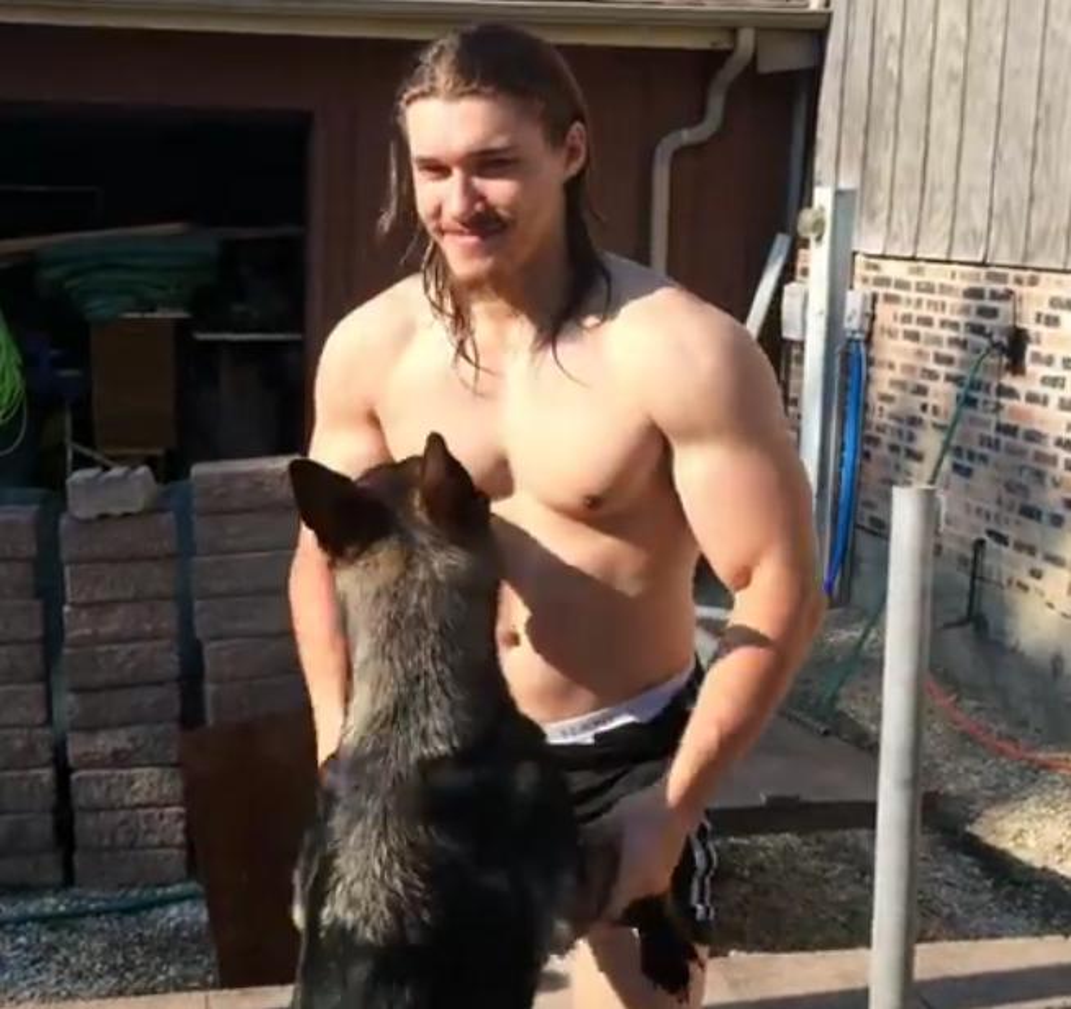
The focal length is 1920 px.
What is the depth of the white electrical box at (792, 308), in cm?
989.1
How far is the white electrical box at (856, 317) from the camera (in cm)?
948.4
